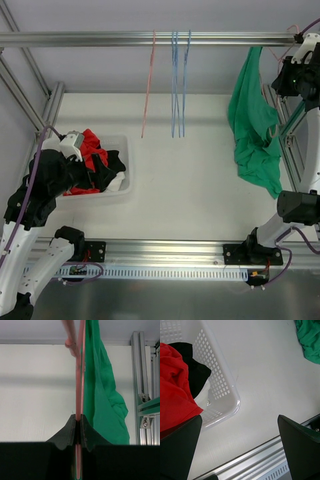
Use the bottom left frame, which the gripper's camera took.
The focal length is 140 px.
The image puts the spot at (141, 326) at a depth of 508 millimetres.
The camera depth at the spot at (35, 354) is 598 millimetres.
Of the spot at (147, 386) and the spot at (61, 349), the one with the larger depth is the spot at (61, 349).
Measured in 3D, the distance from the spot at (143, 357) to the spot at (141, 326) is 110 millimetres.
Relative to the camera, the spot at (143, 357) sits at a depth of 519 millimetres.
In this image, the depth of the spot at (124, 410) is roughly 505 millimetres.
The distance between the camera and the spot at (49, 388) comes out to 560 millimetres.
